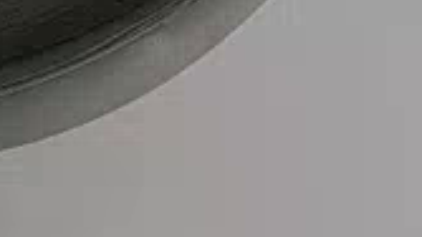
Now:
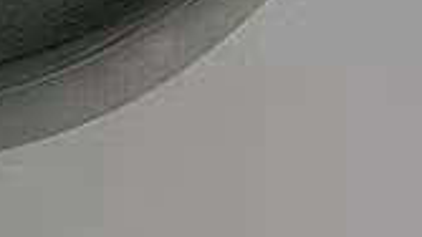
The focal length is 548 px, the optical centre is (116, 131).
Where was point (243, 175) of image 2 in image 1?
[140, 217]
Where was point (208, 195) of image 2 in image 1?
[114, 231]
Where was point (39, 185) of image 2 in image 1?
out of view
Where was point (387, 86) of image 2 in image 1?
[244, 156]
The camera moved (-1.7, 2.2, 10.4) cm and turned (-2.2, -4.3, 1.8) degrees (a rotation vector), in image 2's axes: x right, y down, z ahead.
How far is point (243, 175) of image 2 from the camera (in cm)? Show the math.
Same point in image 1: (140, 217)
Lens distortion: small
Corrected for the turn = (140, 217) rotated by (2.2, 4.3, -1.8) degrees = (184, 195)
Parallax in x = 184 - 243 = -59 px
Pixels from centre = 184 - 116 = 68 px
Depth = (focal length * move right - pixels from centre * move ahead) / parallax = (548 * (-1.7) - 68 * 10.4) / (-59) = (-931.6 - 707.2) / (-59) = -1638.8 / (-59) = 27.8 cm
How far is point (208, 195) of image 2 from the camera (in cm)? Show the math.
Same point in image 1: (114, 231)
Lens distortion: small
Corrected for the turn = (114, 231) rotated by (2.2, 4.3, -1.8) degrees = (158, 209)
Parallax in x = 158 - 208 = -50 px
Pixels from centre = 158 - 116 = 42 px
Depth = (focal length * move right - pixels from centre * move ahead) / parallax = (548 * (-1.7) - 42 * 10.4) / (-50) = (-931.6 - 436.8) / (-50) = -1368.4 / (-50) = 27.4 cm
